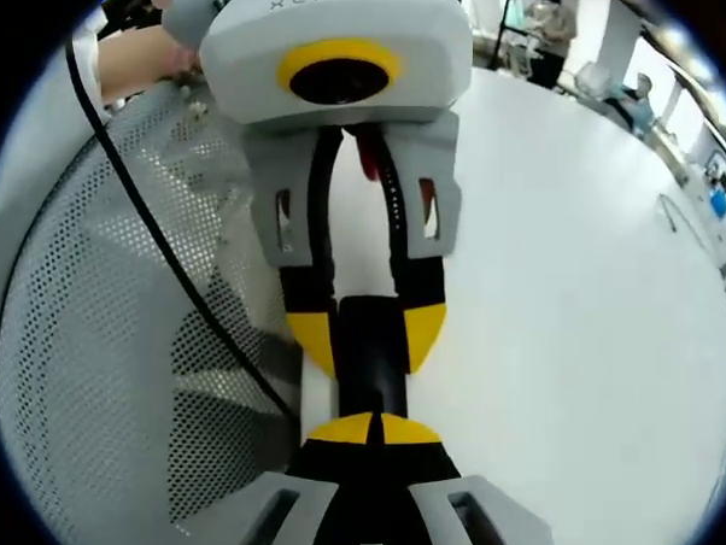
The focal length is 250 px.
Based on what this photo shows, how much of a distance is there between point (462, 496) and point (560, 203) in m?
0.280

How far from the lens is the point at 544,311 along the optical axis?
0.502 ft

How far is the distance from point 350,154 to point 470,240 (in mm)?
141

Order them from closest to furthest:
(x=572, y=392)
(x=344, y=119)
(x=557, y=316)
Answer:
1. (x=344, y=119)
2. (x=572, y=392)
3. (x=557, y=316)

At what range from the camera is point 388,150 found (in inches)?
3.55

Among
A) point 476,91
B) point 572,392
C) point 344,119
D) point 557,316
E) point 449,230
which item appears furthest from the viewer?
point 476,91

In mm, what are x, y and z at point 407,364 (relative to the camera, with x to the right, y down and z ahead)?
(24, 49, 129)

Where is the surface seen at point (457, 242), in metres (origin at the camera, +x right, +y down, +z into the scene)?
(0.071, -0.023, 0.183)

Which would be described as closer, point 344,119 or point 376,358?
point 344,119

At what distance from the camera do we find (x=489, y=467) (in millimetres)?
108

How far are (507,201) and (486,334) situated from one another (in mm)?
131

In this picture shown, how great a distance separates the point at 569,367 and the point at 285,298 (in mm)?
195

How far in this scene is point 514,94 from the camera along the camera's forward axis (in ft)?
1.165

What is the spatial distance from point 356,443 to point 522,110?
0.510 metres

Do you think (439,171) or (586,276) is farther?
(586,276)

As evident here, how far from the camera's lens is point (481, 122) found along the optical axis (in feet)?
0.910

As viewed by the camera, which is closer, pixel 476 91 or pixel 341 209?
pixel 341 209

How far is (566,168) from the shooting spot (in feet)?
0.777

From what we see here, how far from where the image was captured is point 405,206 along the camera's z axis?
3.86 inches

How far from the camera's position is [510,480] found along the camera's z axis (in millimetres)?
100

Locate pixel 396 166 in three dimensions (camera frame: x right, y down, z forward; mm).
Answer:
(12, -41, 92)

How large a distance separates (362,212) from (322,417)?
0.488 ft

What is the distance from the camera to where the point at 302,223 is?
0.335 feet
